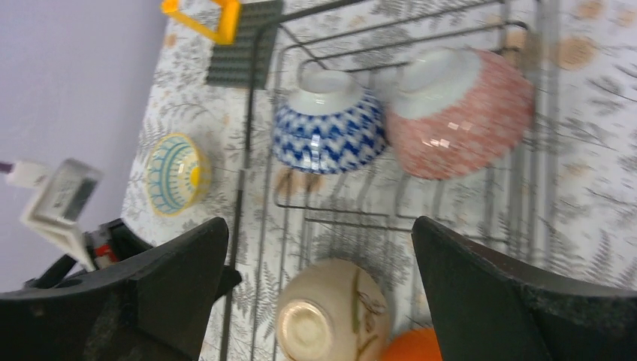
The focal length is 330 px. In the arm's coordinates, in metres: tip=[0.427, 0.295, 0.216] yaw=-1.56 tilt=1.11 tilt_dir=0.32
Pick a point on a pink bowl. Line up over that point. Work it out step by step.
Pink bowl: pixel (458, 113)
Where the gripper would land: (432, 228)
Error right in the image ~ 0.048 m
Error up in the image ~ 0.076 m
Image right, in the arm's axes = (cos(yaw), sin(yaw)) = (cos(-1.56), sin(-1.56)) = (0.011, -1.000)
Image up, in the arm's axes = (-sin(yaw), cos(yaw)) = (1.000, 0.011)
Move = error right * image right + error up * image up = 0.048 * (0.011, -1.000) + 0.076 * (1.000, 0.011) = (0.077, -0.047) m
Target = tip + move = (0.427, 0.295) + (0.077, -0.047) = (0.504, 0.248) m
Distance to move = sqrt(0.077**2 + (-0.047)**2) = 0.090 m
Lined up already (within 0.02 m)? 0.090 >= 0.02, so no
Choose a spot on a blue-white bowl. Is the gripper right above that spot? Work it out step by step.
Blue-white bowl: pixel (330, 128)
Where the gripper would land: (432, 228)
Error right in the image ~ -0.047 m
Error up in the image ~ 0.079 m
Image right, in the arm's axes = (cos(yaw), sin(yaw)) = (cos(-1.56), sin(-1.56)) = (0.011, -1.000)
Image up, in the arm's axes = (-sin(yaw), cos(yaw)) = (1.000, 0.011)
Move = error right * image right + error up * image up = -0.047 * (0.011, -1.000) + 0.079 * (1.000, 0.011) = (0.078, 0.048) m
Target = tip + move = (0.427, 0.295) + (0.078, 0.048) = (0.505, 0.343) m
Distance to move = sqrt(0.078**2 + 0.048**2) = 0.092 m
Lined up (within 0.02 m)? 0.092 >= 0.02, so no
